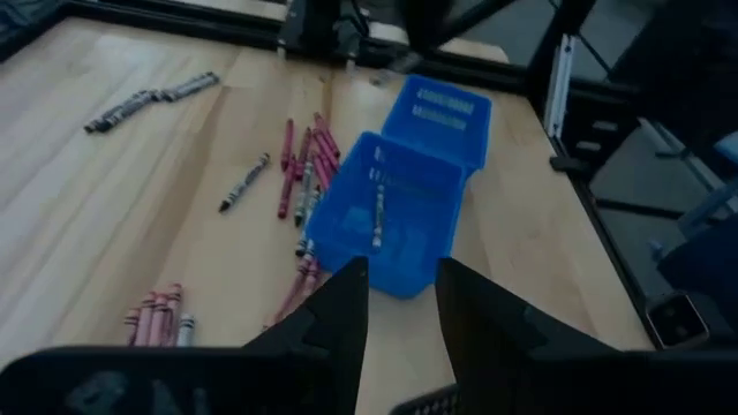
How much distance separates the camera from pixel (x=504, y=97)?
618 mm

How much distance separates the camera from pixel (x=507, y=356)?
64 mm

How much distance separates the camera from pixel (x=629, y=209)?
1854 mm

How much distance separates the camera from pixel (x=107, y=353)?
34 mm

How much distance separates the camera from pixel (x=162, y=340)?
265 mm

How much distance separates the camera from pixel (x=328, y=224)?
329 mm

